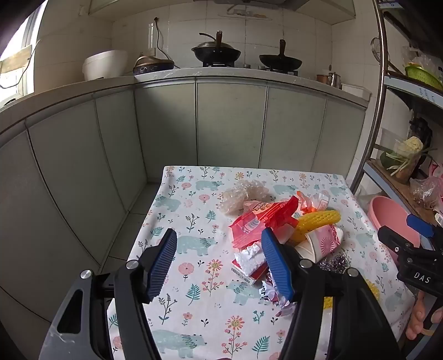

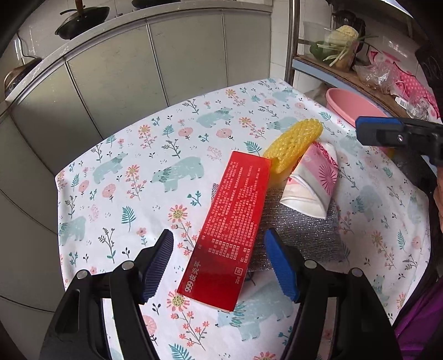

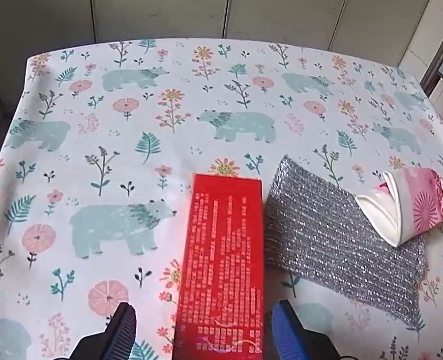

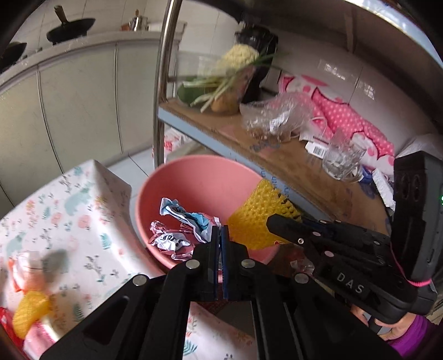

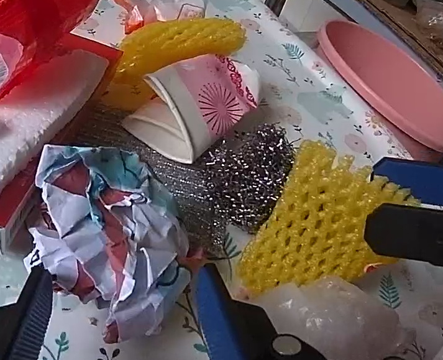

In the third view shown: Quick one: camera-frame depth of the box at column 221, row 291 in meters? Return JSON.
{"result_m": 0.132}
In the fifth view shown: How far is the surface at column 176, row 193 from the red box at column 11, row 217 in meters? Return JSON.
{"result_m": 0.086}
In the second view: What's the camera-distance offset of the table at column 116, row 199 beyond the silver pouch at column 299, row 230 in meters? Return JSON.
{"result_m": 0.042}
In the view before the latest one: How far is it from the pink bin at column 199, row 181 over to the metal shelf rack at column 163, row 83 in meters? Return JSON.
{"result_m": 0.306}
